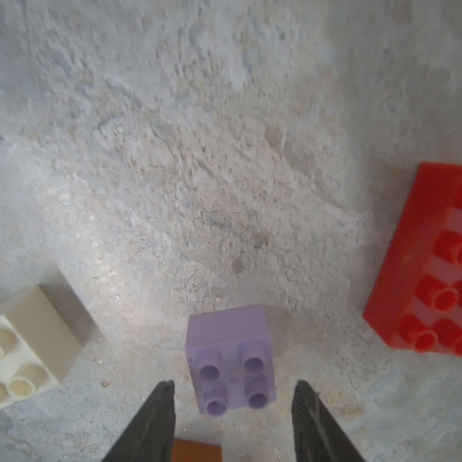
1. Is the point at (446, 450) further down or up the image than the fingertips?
Down
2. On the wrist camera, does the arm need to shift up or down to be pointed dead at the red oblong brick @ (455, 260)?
Up
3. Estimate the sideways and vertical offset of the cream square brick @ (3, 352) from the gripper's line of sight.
Left by 7.6cm, up by 2.0cm
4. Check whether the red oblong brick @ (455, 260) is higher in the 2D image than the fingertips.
Yes
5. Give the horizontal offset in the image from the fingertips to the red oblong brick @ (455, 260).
Right by 7.4cm
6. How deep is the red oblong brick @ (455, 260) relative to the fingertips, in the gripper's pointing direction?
1.2cm
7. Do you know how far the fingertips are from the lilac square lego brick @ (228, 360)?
1.1cm
